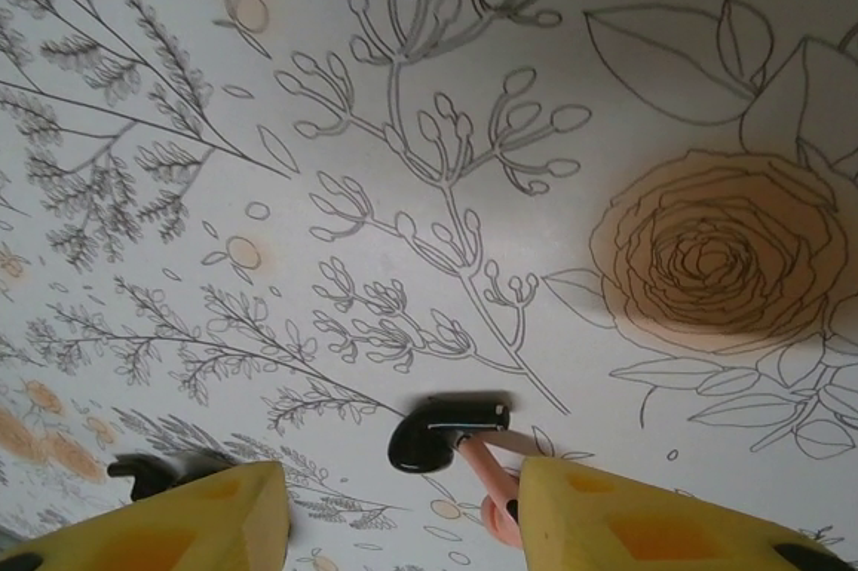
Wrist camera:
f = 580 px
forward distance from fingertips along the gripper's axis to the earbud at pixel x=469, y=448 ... 3.6 centimetres
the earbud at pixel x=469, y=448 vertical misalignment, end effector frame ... 2.5 centimetres down
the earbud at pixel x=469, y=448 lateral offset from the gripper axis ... 1.6 centimetres to the right
